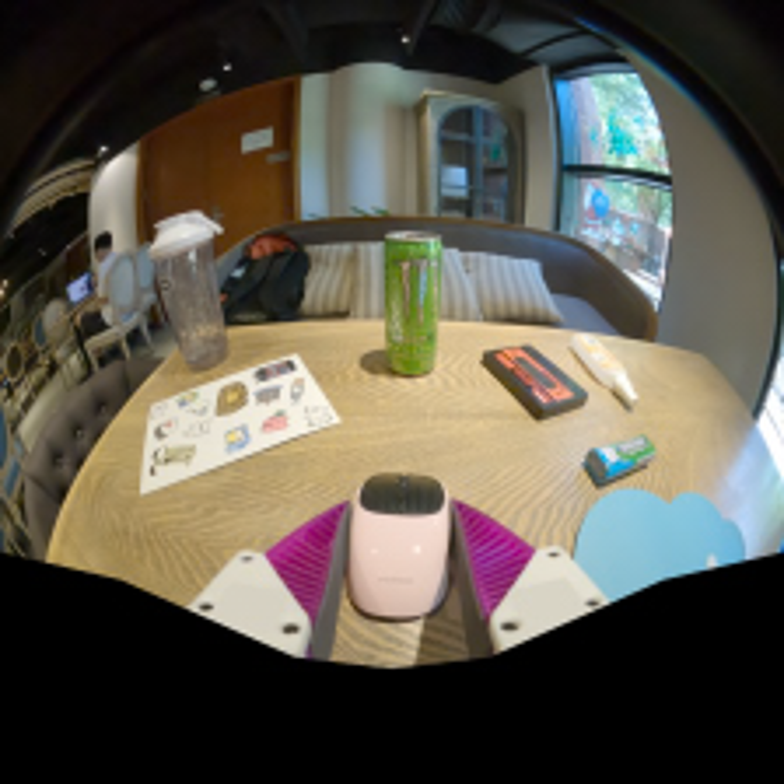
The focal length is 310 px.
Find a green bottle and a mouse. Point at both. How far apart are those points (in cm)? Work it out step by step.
Green bottle: pixel (411, 281), depth ≈ 28.1 cm
Mouse: pixel (397, 575), depth ≈ 11.7 cm
Gap across the image ≈ 18.7 cm
Depth gap = 28.1 − 11.7 = 16.4 cm
Total distance = √(gap across the image² + depth gap²) = √(18.7² + 16.4²) = 24.9 cm
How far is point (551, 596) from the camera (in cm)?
6.6
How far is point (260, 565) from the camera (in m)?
0.087
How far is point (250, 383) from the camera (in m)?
0.336
